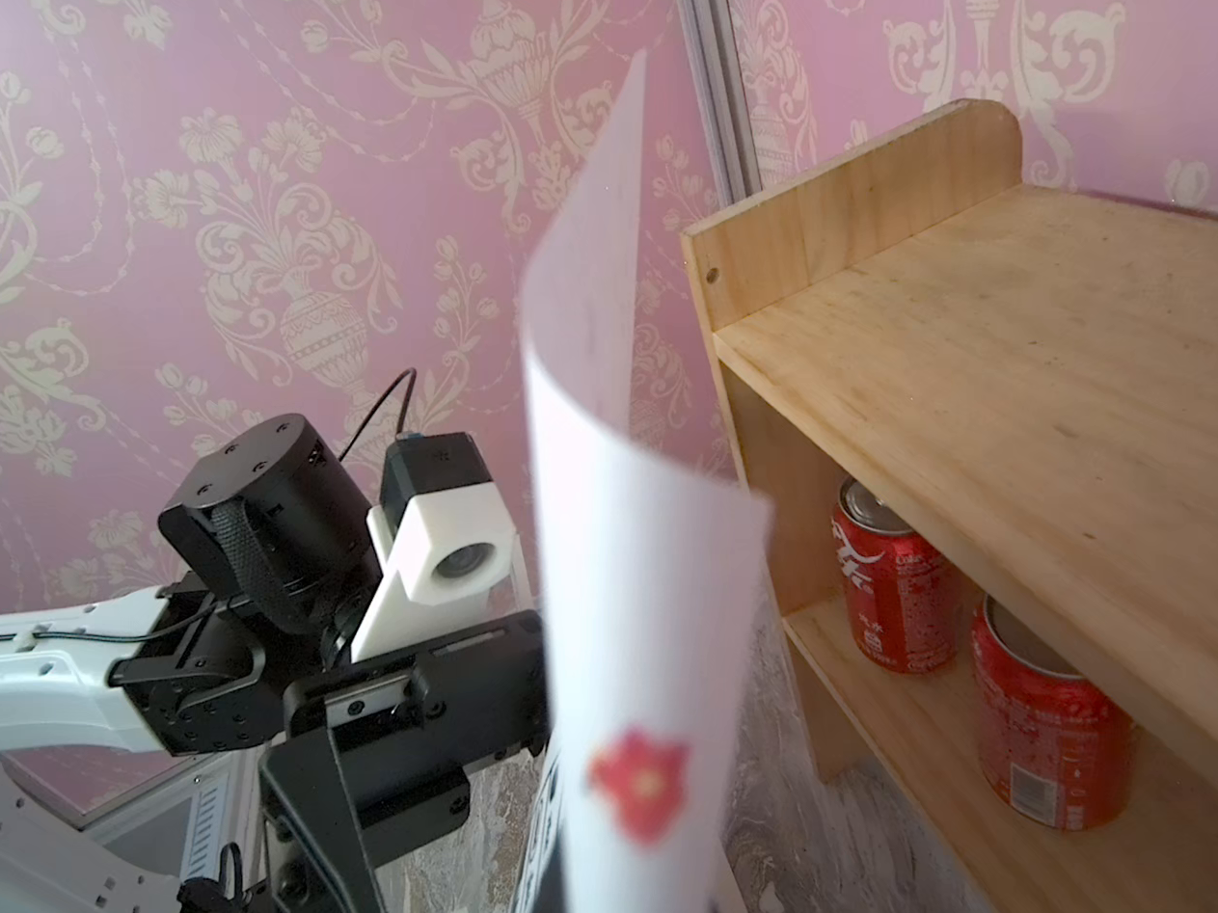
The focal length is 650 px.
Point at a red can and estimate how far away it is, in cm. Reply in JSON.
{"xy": [1051, 726], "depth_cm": 26.8}
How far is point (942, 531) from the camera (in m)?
0.209
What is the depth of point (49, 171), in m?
0.548
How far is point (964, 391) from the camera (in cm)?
25.0
